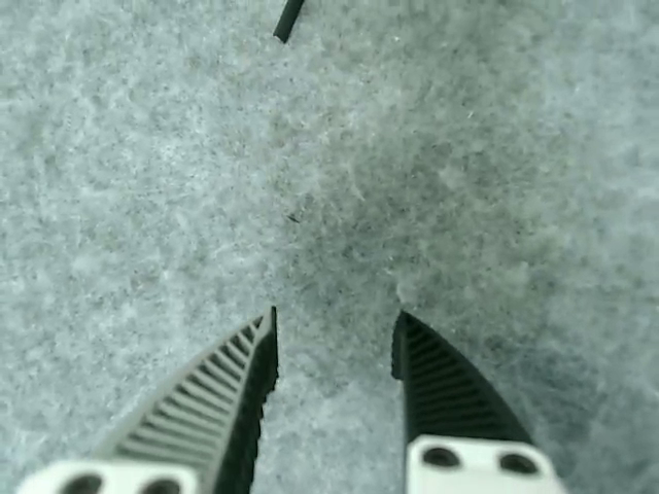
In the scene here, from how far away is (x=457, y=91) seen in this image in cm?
12.8

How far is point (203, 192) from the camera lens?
0.134m

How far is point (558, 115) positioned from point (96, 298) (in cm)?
13.9

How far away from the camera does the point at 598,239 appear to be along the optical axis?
12.6 centimetres

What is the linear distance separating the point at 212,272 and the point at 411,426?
0.073 metres

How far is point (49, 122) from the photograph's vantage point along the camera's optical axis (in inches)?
5.45

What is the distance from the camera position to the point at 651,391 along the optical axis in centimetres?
12.4

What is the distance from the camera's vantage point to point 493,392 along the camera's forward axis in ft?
0.301

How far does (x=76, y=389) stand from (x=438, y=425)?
0.108 metres

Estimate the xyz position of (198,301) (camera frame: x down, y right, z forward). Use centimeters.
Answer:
(1.7, -3.5, 13.4)

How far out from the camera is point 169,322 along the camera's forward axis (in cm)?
13.5

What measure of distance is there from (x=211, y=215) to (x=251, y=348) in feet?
0.154

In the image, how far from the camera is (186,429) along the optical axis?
0.082 metres

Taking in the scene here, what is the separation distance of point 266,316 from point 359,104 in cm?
6.4

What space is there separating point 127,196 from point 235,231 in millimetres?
33

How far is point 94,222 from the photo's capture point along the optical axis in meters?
0.137

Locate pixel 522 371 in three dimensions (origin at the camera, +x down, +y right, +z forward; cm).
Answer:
(3.5, 5.5, 12.7)

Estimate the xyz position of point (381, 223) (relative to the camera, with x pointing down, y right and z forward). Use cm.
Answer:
(-0.5, 1.7, 13.0)
